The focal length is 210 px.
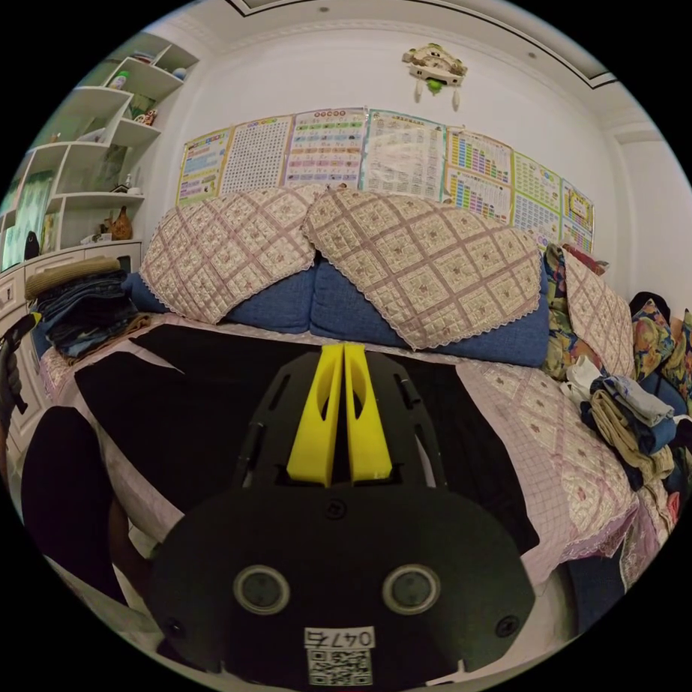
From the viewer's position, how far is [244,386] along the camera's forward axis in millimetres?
549

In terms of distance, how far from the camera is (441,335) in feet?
2.741

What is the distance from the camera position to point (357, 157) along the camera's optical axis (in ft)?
3.719

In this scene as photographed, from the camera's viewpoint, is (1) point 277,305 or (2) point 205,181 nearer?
(1) point 277,305

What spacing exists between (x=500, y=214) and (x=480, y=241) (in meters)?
0.773

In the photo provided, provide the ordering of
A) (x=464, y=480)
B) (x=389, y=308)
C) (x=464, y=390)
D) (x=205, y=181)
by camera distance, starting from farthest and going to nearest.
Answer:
(x=205, y=181) → (x=389, y=308) → (x=464, y=390) → (x=464, y=480)

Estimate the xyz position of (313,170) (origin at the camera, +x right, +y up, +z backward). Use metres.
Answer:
(-0.239, 1.250, -1.195)

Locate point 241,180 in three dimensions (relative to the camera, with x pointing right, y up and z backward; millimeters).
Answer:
(-833, 1295, -1237)

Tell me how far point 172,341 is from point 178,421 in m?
0.530

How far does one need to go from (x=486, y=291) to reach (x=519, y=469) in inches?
29.70

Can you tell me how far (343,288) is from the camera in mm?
891

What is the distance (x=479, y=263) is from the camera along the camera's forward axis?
0.819m

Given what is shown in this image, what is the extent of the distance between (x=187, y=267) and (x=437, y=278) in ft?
4.178

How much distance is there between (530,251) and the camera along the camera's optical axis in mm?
818

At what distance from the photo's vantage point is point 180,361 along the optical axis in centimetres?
60.6

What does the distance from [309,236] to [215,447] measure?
0.937 metres

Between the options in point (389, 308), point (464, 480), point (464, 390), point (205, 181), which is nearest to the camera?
point (464, 480)

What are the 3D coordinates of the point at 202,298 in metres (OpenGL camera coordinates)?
(-0.725, 0.238, -0.914)

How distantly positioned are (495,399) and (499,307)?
1.523 ft

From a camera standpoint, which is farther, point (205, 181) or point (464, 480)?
point (205, 181)

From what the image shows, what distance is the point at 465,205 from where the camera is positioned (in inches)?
45.60

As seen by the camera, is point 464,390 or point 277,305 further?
point 277,305

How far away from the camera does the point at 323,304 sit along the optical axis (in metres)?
0.944
